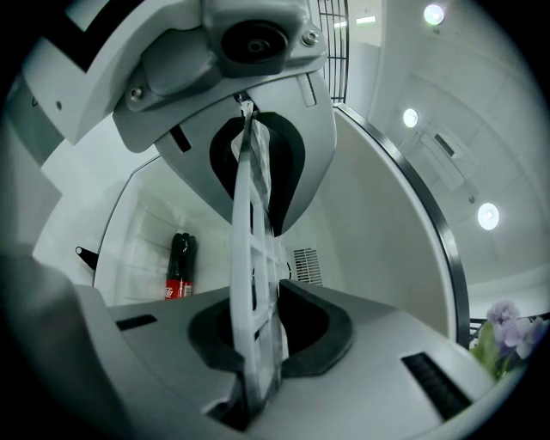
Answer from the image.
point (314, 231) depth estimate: 11.1 inches.
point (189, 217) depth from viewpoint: 13.1 inches.
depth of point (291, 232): 11.5 inches.
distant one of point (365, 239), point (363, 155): Point (365, 239).
